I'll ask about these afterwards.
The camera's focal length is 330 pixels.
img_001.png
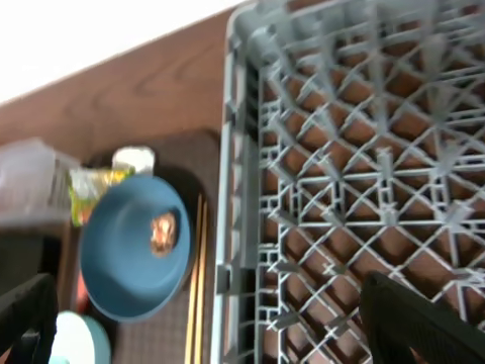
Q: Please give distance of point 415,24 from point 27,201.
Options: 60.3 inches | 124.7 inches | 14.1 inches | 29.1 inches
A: 29.1 inches
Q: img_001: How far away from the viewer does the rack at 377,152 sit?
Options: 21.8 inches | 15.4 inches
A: 15.4 inches
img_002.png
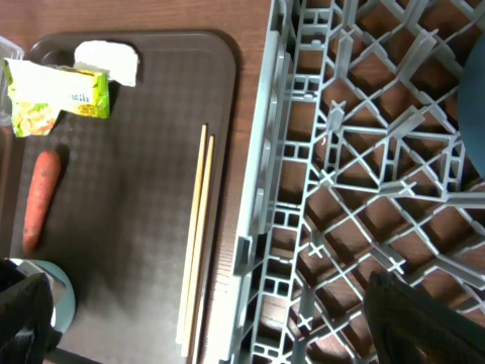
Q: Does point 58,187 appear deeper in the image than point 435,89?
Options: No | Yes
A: Yes
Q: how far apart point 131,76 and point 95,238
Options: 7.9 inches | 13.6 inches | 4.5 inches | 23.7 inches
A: 7.9 inches
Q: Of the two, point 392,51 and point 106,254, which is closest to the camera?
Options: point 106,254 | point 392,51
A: point 392,51
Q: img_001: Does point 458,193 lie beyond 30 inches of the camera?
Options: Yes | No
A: No
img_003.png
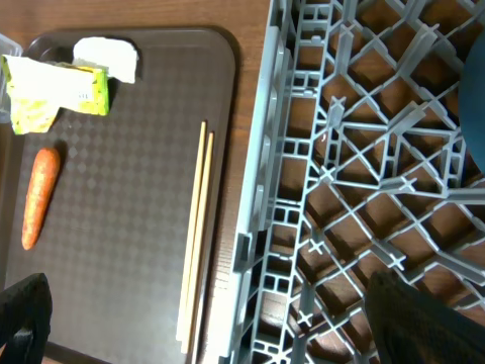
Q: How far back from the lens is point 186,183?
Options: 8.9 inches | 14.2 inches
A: 14.2 inches
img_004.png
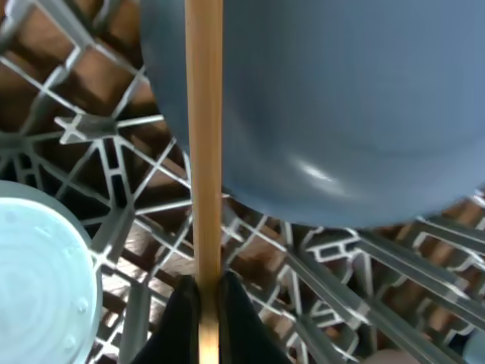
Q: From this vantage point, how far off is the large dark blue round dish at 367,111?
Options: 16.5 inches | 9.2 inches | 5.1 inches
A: 5.1 inches
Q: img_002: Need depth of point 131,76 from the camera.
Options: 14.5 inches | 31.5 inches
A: 14.5 inches
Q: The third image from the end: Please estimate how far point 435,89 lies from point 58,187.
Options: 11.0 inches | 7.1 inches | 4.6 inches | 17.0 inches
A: 17.0 inches
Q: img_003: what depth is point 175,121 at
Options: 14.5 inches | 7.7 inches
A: 14.5 inches
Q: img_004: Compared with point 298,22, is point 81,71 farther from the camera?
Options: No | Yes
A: Yes
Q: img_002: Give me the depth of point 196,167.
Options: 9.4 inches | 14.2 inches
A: 14.2 inches
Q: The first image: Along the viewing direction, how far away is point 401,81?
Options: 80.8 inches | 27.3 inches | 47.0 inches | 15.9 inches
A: 15.9 inches
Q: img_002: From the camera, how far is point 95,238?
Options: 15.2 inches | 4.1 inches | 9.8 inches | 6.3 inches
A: 15.2 inches
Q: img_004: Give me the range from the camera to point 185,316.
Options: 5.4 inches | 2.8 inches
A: 2.8 inches
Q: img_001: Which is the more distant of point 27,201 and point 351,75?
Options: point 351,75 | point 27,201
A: point 27,201
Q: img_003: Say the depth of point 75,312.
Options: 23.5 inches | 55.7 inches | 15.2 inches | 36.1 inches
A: 15.2 inches
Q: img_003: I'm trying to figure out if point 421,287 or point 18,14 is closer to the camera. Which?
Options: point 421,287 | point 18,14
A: point 421,287
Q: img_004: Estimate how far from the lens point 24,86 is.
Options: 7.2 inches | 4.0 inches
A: 7.2 inches
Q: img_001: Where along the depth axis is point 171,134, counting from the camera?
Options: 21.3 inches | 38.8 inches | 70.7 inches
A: 21.3 inches
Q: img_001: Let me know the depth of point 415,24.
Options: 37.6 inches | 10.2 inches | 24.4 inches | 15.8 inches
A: 15.8 inches
